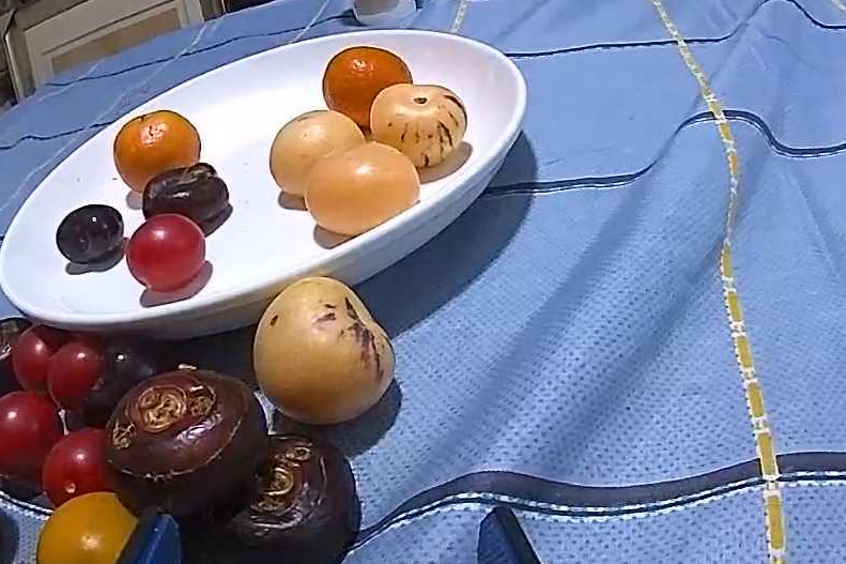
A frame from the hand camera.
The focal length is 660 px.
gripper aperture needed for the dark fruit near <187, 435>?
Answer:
39 mm
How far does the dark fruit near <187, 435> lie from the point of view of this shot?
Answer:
149 mm
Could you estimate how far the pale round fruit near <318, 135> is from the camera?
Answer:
267 mm
